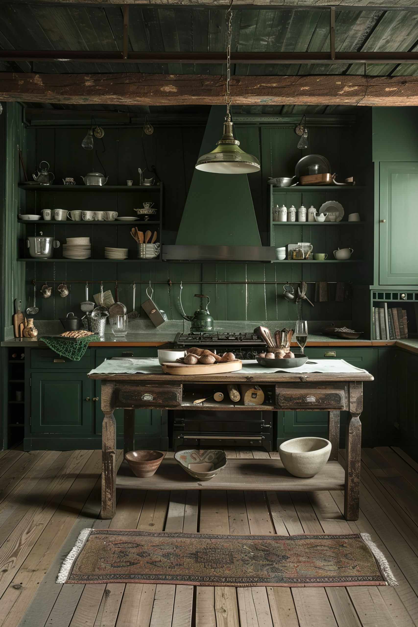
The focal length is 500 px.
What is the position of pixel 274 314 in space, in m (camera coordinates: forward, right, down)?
(5.10, 0.67, 0.01)

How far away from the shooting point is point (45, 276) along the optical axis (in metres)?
5.03

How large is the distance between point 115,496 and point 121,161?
335cm

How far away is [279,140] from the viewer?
504 cm

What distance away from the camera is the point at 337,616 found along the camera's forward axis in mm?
2105

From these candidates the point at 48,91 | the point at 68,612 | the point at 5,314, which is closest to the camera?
the point at 68,612

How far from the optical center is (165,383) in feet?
9.32

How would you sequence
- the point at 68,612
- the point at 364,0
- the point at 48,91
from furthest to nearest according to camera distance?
the point at 48,91 > the point at 364,0 > the point at 68,612

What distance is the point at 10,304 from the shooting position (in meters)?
4.56

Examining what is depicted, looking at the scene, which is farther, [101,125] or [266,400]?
[101,125]

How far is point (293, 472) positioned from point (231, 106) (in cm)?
340

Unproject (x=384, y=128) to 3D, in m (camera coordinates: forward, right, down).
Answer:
(4.42, 1.56, -1.64)

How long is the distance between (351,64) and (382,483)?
10.6 feet

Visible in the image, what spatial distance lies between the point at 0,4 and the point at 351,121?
10.8 feet

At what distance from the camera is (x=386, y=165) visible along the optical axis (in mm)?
4418

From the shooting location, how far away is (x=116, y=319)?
15.8ft

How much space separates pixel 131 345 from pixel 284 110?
2.70 metres

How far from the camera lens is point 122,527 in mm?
2865

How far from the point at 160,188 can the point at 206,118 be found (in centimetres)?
86

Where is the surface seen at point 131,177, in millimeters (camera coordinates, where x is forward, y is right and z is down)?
(5039, -788, -1374)

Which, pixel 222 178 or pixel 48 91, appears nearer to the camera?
pixel 48 91

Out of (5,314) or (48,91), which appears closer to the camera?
(48,91)

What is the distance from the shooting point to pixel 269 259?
4.61 metres
